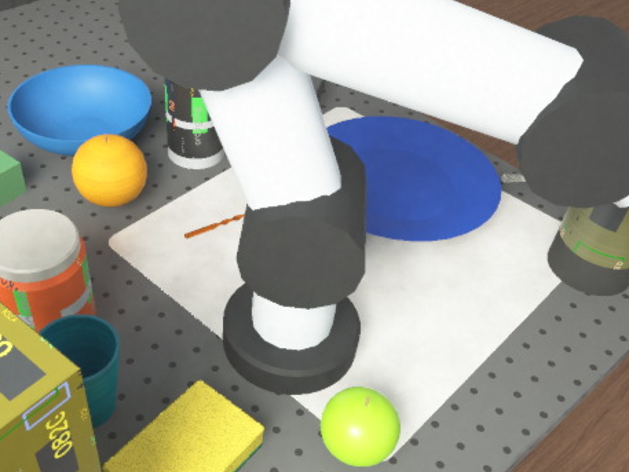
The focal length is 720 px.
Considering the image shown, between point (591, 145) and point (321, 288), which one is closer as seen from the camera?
point (591, 145)

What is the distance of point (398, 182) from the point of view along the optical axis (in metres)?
0.875

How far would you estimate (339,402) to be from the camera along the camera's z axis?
572mm

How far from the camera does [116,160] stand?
2.458 feet

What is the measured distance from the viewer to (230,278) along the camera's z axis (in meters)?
0.733

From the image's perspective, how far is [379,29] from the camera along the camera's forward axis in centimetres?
45.1

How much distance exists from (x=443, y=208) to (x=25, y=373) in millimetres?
619

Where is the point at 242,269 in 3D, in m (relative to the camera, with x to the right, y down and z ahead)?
(-0.055, 0.025, 0.545)

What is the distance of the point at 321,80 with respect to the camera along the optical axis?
97.9cm

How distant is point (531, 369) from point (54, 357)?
0.504 metres

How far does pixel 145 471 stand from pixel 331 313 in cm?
20.3

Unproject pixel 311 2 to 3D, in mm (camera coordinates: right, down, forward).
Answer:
(-2, -138, 434)

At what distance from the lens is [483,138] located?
6.937ft

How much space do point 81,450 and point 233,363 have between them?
306 millimetres

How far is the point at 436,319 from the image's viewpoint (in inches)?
28.45
